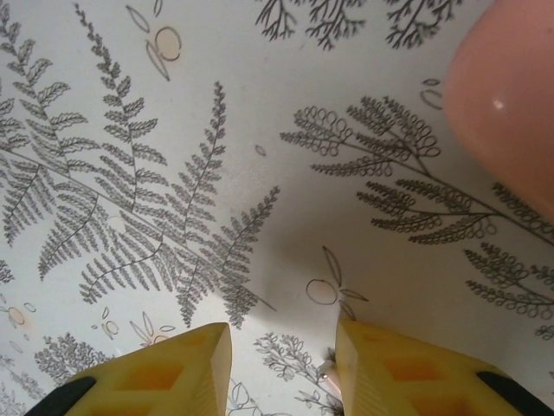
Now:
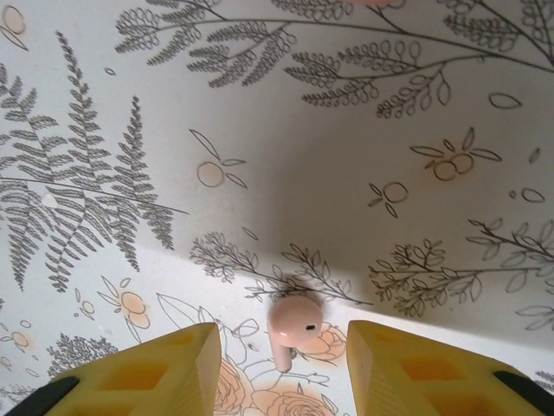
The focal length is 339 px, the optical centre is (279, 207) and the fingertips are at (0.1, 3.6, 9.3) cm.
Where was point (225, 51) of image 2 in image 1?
[409, 202]
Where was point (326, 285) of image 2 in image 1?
out of view
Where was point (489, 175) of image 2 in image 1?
out of view
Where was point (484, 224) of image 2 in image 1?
out of view
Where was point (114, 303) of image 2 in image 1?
[144, 338]
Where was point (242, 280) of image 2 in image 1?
[300, 384]
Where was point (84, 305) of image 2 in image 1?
[108, 324]
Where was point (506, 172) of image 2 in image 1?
out of view
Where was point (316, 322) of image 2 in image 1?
out of view
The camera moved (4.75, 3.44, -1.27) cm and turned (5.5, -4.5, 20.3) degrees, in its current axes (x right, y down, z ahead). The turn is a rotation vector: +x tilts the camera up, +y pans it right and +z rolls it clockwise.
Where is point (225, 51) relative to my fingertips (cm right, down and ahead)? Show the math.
Match in image 1: (409, 202)
Lens distortion: small
With the camera's turn undone = (409, 202) rotated by (-5.5, 4.5, -20.3) degrees = (435, 183)
Shift in x = 435 − 225 = 210 px
Pixels from centre = 435 − 279 = 156 px
Depth = (focal length × move right − pixels from centre × move ahead) ÷ shift = (339 × 4.75 − 156 × (-1.27)) ÷ 210 = (1610.25 − (-198.12)) ÷ 210 = 1808.37 ÷ 210 = 8.6 cm
Right of the camera = (x − centre x) × depth ÷ focal length = (225 − 279) × 8.6 ÷ 339 = -1.4 cm
Down from the camera = (y − centre y) × depth ÷ focal length = (51 − 207) × 8.6 ÷ 339 = -4.0 cm
Offset = (right, down, depth) − fingertips = (-1.4, -4.0, 8.6) − (0.1, 3.6, 9.3) = (-1.5, -7.6, -0.7) cm
Would closing now pinch that exact spot? no
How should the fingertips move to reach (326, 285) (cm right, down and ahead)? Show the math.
Match in image 1: out of view, so can't triangulate
Depth by eye ≈ 10.4 cm
Right of the camera = (x − centre x) × depth ÷ focal length = (326 − 279) × 10.4 ÷ 339 = 1.4 cm
Down from the camera = (y − centre y) × depth ÷ focal length = (285 − 207) × 10.4 ÷ 339 = 2.4 cm
Offset = (right, down, depth) − fingertips = (1.4, 2.4, 10.4) − (0.1, 3.6, 9.3) = (1.3, -1.2, 1.1) cm
Would closing now pinch that exact spot? maybe
